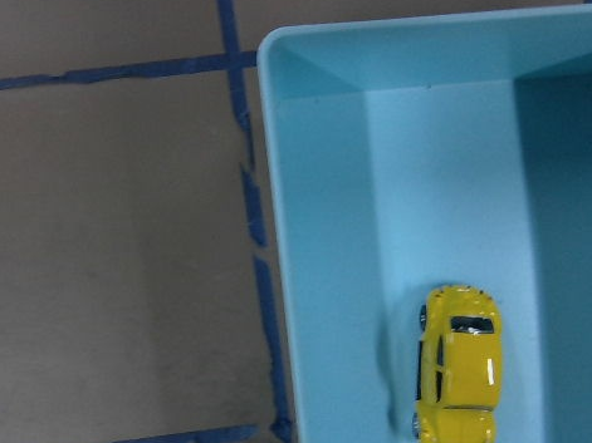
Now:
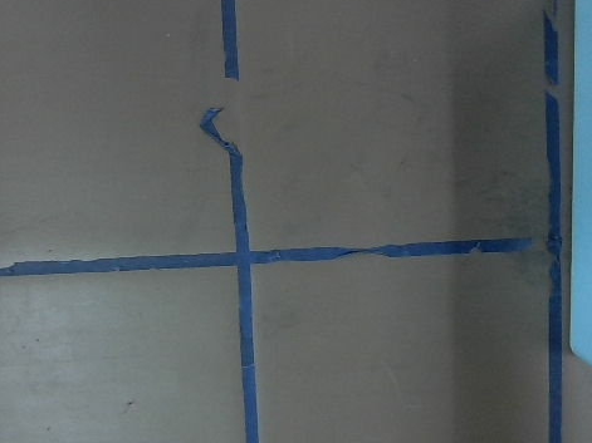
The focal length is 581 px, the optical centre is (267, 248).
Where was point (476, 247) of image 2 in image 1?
[193, 440]
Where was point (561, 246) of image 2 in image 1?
[290, 430]
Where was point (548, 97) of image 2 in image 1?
[257, 262]
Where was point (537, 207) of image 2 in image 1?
[258, 388]
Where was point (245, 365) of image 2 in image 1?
out of view
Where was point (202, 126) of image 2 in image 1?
out of view
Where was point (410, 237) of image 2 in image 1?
[112, 435]
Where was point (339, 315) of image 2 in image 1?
out of view
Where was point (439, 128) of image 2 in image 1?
[132, 307]
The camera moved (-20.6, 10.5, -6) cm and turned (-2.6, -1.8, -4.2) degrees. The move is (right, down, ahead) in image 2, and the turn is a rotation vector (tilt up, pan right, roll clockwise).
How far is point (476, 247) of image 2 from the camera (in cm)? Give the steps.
In image 1: (193, 440)
Lens distortion: small
Corrected for the turn = (193, 440) rotated by (2.6, 1.8, 4.2) degrees = (200, 405)
Disparity in x = 200 - 476 = -276 px
Pixels from centre = 200 - 267 = -67 px
Depth = (focal length * move right - pixels from centre * move ahead) / disparity = (581 * (-20.6) - (-67) * (-6)) / (-276) = (-11968.6 - 402) / (-276) = -12370.6 / (-276) = 44.8 cm
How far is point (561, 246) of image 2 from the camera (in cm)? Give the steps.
In image 1: (290, 430)
Lens distortion: small
Corrected for the turn = (290, 430) rotated by (2.6, 1.8, 4.2) degrees = (296, 404)
Disparity in x = 296 - 561 = -265 px
Pixels from centre = 296 - 267 = 29 px
Depth = (focal length * move right - pixels from centre * move ahead) / disparity = (581 * (-20.6) - 29 * (-6)) / (-265) = (-11968.6 - (-174)) / (-265) = -11794.6 / (-265) = 44.5 cm
